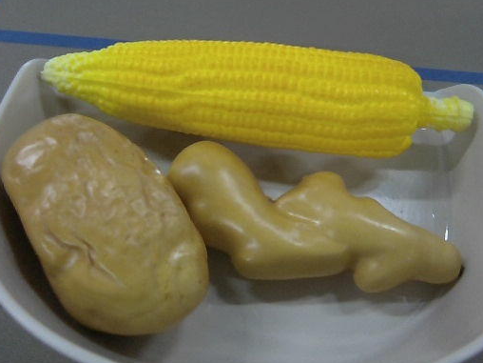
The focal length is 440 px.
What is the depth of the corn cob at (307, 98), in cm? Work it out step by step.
Physical size ≈ 19.8 cm
Edge pixels: (43, 70), (471, 116)
Apparent size = sqrt((471 - 43)^2 + (116 - 70)^2) = 430 px
Depth = focal length * physical size / apparent size = 440 * 19.8 / 430 = 20.3 cm
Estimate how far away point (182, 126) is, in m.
0.20
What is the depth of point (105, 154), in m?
0.16
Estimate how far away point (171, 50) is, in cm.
19.1
